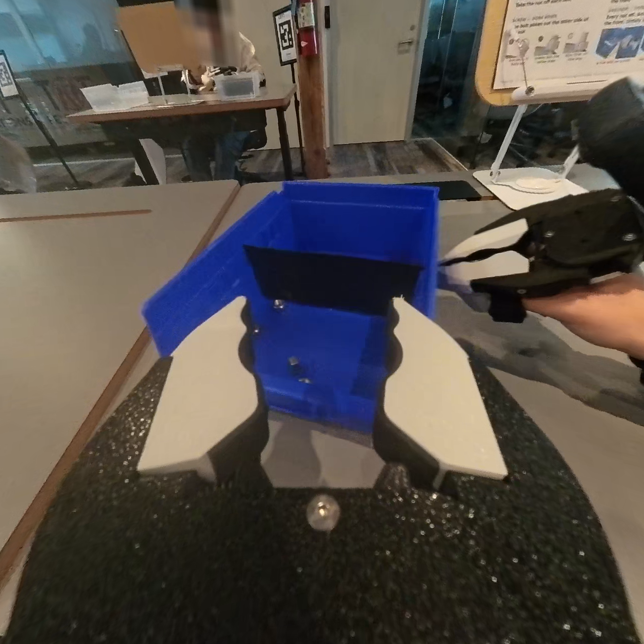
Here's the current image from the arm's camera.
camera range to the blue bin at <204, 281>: 261 mm
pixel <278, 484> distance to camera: 215 mm
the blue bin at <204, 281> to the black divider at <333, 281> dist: 134 mm
